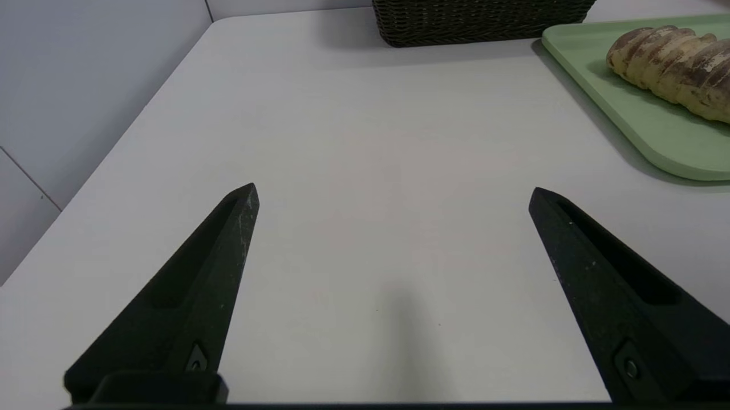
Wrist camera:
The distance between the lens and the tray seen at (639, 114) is thirty centimetres.
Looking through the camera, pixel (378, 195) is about twenty-six centimetres away.
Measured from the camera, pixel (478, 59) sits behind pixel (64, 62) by eleven centimetres.
